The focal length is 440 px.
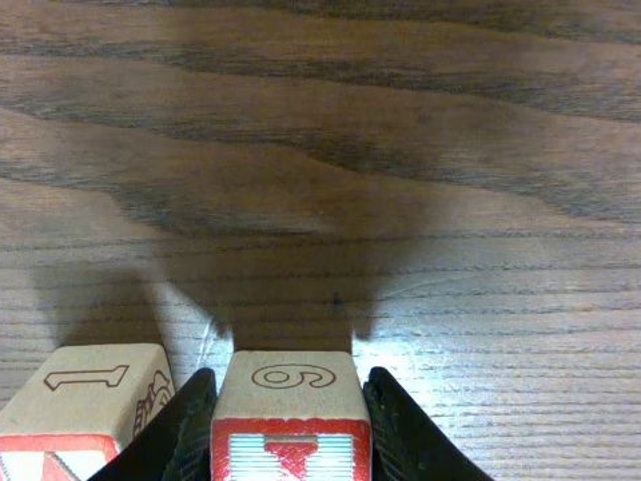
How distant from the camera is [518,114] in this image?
8.9cm

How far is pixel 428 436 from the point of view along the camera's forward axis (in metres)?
0.069

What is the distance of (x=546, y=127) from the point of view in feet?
0.294

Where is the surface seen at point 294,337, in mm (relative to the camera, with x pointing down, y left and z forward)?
(24, 7, 106)

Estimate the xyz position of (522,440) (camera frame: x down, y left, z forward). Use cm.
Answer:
(5.3, -5.4, 12.0)

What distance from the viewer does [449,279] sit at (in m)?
0.102

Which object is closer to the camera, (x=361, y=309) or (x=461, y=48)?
(x=461, y=48)

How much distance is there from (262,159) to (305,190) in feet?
0.036

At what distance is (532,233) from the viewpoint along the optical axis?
0.321ft

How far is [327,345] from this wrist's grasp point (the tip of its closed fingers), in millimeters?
18

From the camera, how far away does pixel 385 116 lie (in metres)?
0.088

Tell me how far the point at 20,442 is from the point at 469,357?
100 millimetres

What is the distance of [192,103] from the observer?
86mm

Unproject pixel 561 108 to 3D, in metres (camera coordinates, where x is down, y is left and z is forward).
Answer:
(-0.026, -0.047, 0.089)

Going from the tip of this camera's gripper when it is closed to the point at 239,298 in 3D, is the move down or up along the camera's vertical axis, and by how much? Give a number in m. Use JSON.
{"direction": "up", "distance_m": 0.020}

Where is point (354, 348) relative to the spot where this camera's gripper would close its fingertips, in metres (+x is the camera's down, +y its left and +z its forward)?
(-0.007, -0.017, 0.013)

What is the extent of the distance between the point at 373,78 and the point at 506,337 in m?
0.068

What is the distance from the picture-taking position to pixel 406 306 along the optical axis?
104mm

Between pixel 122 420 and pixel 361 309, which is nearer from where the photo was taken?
pixel 122 420

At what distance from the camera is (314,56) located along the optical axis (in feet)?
0.273

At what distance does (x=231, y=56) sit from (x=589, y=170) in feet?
0.249

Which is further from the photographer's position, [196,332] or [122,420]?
[196,332]

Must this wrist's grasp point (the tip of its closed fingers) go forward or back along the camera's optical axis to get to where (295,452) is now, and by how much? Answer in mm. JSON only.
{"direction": "back", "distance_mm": 18}

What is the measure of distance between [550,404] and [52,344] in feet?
0.423
